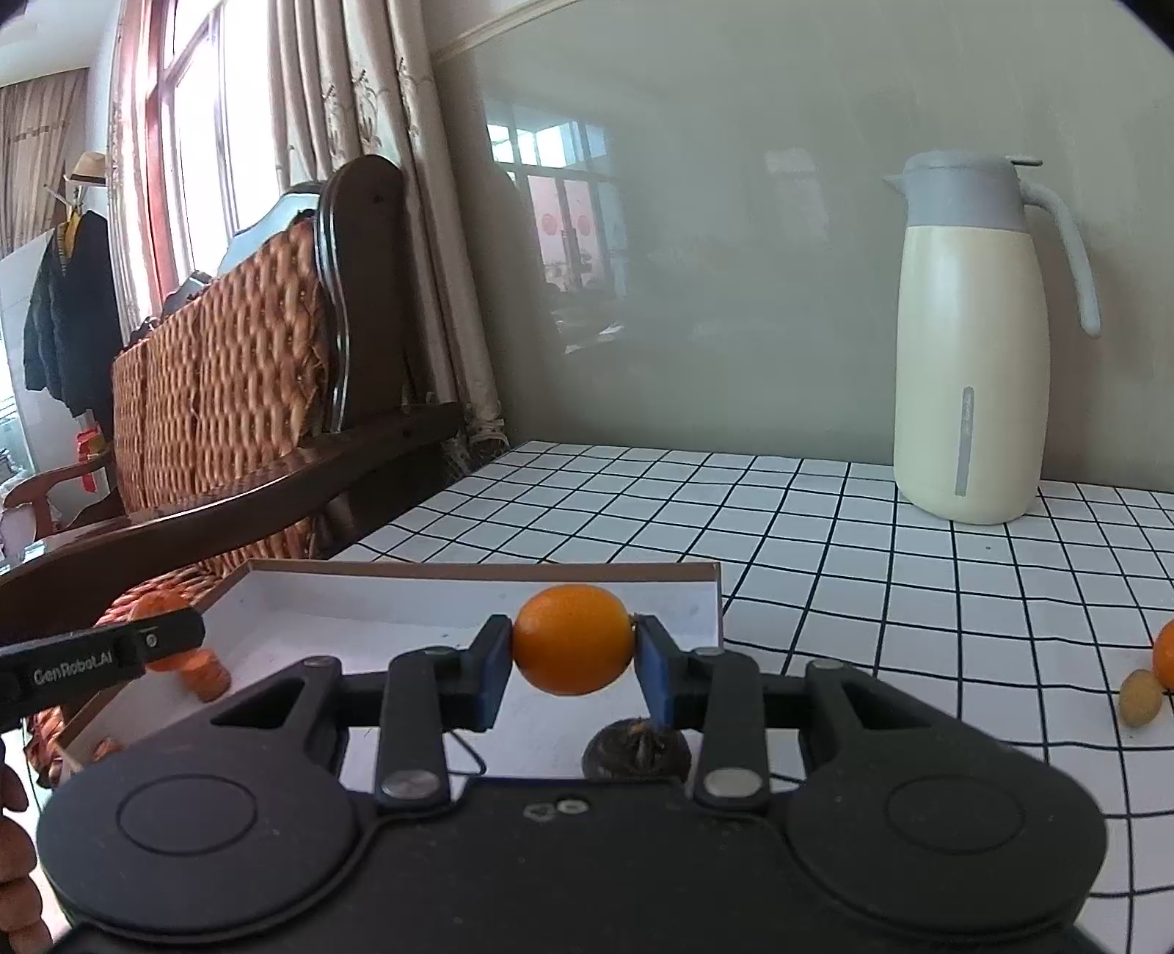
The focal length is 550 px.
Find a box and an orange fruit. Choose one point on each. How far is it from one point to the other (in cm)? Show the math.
Box: pixel (275, 614), depth ≈ 35.8 cm
Orange fruit: pixel (572, 630), depth ≈ 12.8 cm
Offset in the image plane ≈ 23.0 cm
Depth offset = 35.8 - 12.8 = 23.0 cm
Total distance = sqrt(offset in the image plane^2 + depth offset^2) = sqrt(23.0^2 + 23.0^2) = 32.5 cm
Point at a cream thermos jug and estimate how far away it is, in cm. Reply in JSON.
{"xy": [972, 310], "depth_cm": 28.2}
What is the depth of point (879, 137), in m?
0.360
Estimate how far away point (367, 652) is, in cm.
31.4
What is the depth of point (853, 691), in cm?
7.8
